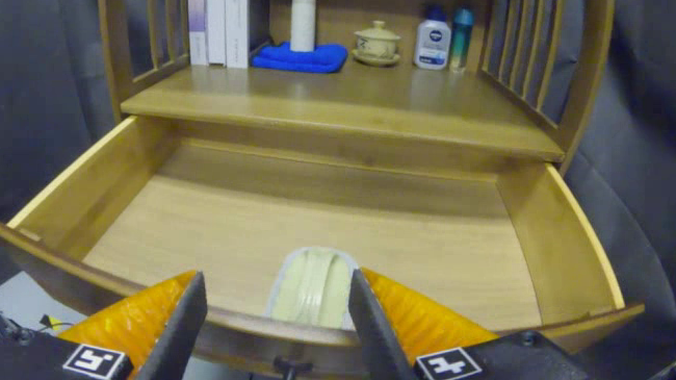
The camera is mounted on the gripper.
depth from camera for the surface at (237, 257)
A rough figure will do. Tell me briefly.
=> 32 centimetres from the camera.
I'm wondering how far the surface at (70, 146) is from the surface at (351, 179). A rough figure will do. Answer in a sentence.
=> The distance is about 110 centimetres.
Identify the one closer to the camera: the surface at (87, 32) or the surface at (92, 243). Tell me briefly.
=> Looks like the surface at (92, 243).
Quick one: depth of the surface at (351, 179)? A rough figure will do. Answer in a sentence.
=> I'd estimate 44 centimetres.
